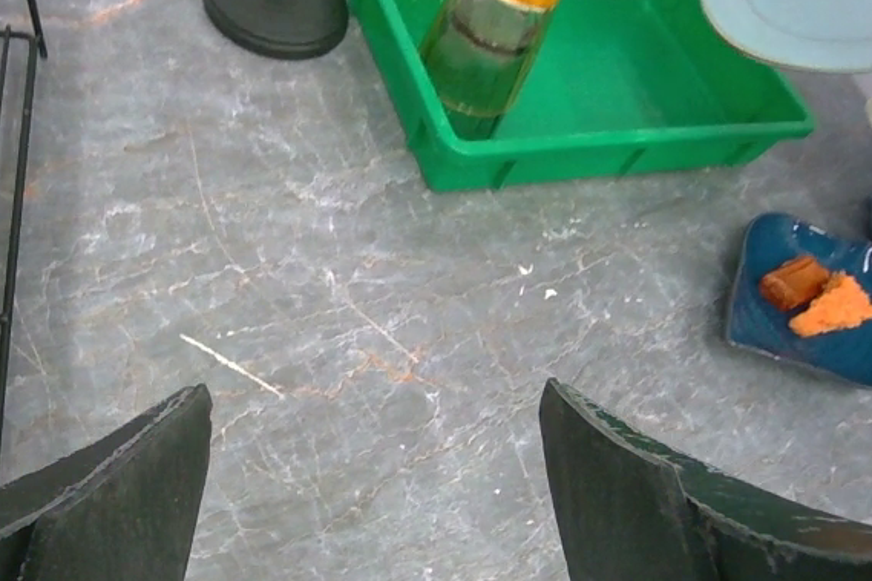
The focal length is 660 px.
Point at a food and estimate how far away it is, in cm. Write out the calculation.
Pixel: (842, 308)
Edges: (817, 335), (860, 287)
Size in pixels = sqrt((860 - 817)**2 + (335 - 287)**2) = 64 px
Actual size ~ 5.1 cm
Depth = focal length * actual size / size in pixels = 660 * 5.1 / 64 = 52.6 cm
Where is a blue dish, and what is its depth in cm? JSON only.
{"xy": [869, 354], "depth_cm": 51.2}
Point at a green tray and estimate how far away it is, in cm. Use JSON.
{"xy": [644, 98], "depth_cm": 61.4}
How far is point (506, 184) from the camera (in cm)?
50.8
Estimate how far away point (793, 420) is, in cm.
48.4
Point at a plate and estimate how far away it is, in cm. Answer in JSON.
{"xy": [851, 11], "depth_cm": 41.6}
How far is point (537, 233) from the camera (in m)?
0.499
